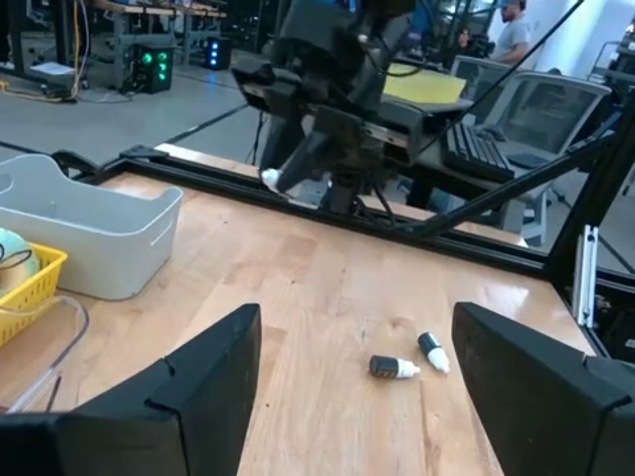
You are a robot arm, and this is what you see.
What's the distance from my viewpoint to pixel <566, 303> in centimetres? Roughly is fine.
63cm
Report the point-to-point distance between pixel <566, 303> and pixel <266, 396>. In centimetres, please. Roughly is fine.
49cm
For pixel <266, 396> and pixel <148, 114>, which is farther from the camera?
pixel <148, 114>
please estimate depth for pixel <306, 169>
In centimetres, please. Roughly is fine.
35cm
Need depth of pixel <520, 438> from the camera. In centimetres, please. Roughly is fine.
8cm
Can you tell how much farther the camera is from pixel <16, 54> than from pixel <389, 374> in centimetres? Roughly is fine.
318cm
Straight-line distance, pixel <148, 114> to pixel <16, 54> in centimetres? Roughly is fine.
114cm
